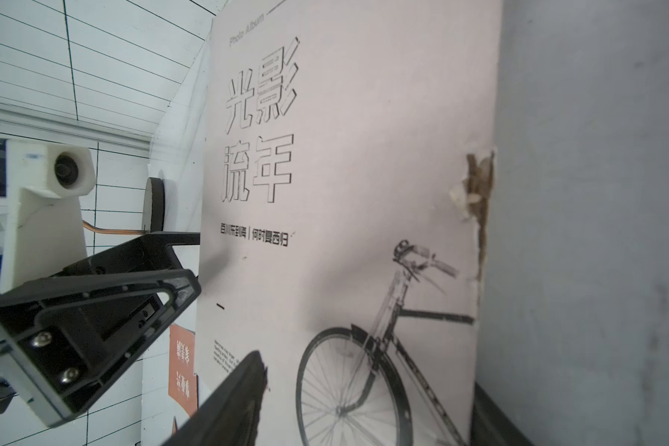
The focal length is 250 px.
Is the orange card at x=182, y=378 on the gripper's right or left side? Left
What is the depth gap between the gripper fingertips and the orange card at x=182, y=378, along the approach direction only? 0.170 metres
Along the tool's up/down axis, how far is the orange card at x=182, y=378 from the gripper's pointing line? 0.269 metres down
